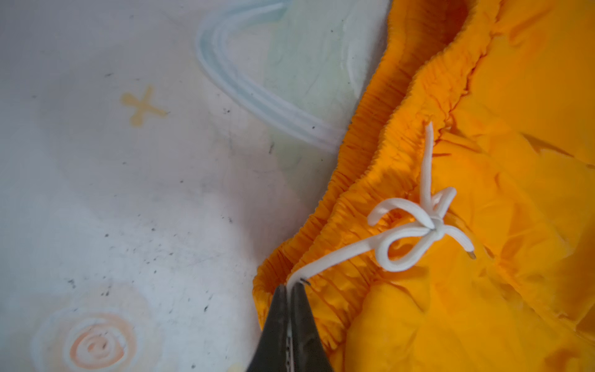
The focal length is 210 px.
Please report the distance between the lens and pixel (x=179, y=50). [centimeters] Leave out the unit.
12.7

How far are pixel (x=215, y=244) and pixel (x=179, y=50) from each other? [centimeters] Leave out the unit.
11.5

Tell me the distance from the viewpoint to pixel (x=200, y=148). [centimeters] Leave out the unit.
13.2

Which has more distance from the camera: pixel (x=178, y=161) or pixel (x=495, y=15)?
pixel (x=495, y=15)

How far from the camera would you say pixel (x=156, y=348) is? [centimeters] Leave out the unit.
12.9

